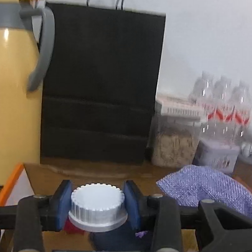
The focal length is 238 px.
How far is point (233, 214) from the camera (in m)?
0.080
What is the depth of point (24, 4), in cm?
31.9
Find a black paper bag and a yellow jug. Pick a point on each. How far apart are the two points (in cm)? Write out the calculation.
Black paper bag: pixel (103, 80), depth ≈ 47.5 cm
Yellow jug: pixel (2, 103), depth ≈ 33.0 cm
Offset in the image plane ≈ 16.4 cm
Depth offset = 47.5 - 33.0 = 14.5 cm
Straight-line distance = √(offset in the image plane² + depth offset²) = √(16.4² + 14.5²) = 21.9 cm
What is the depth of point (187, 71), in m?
0.585
